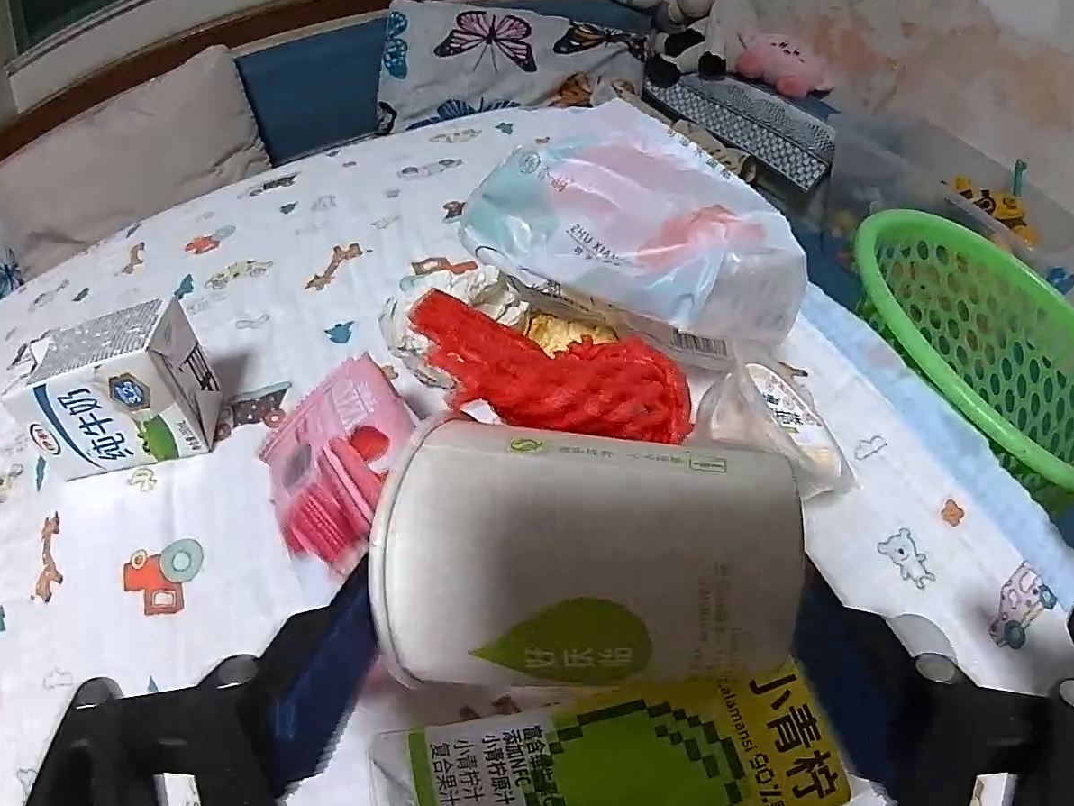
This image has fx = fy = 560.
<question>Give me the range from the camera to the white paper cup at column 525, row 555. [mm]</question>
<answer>I'd say 96 mm.</answer>
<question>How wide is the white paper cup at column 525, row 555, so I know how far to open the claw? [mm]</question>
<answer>49 mm</answer>
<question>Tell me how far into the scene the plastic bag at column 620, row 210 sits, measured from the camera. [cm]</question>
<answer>It's about 20.3 cm away.</answer>
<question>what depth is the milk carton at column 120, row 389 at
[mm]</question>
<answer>Around 173 mm.</answer>
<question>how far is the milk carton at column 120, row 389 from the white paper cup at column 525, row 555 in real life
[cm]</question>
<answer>That's roughly 20.2 cm.</answer>
